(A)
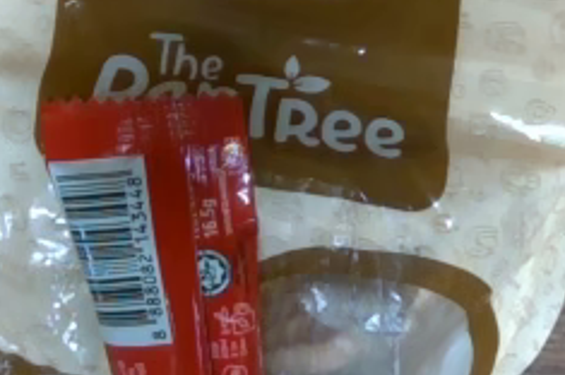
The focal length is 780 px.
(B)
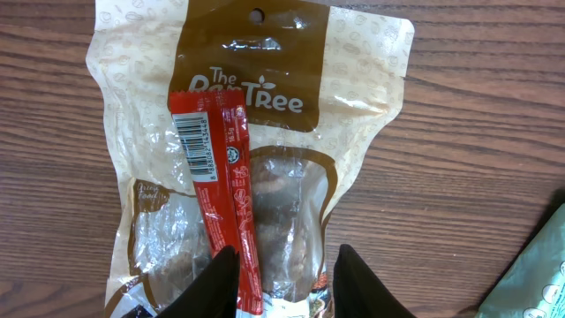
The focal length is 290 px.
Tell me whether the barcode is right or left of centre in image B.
left
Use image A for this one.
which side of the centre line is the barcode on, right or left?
left
